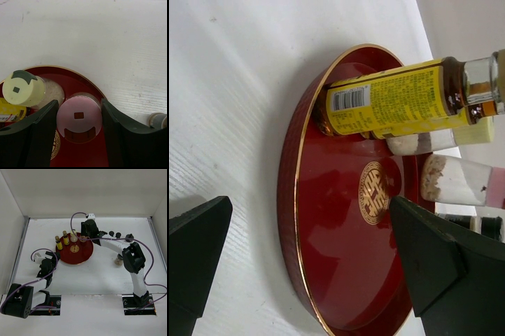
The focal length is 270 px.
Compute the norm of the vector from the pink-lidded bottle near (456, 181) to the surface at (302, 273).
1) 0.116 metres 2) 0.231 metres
2)
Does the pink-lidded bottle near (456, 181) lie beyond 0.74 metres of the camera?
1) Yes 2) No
2)
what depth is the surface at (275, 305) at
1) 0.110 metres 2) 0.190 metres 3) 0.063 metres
2)
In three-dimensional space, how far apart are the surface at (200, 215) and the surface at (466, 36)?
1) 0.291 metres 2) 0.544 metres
2)
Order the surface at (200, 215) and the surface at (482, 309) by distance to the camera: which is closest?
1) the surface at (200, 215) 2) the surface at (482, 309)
2)
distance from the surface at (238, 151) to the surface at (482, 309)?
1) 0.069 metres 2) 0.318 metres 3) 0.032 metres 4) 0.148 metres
4)
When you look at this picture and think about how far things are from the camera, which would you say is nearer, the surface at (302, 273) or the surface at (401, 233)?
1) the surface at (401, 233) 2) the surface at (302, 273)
1)
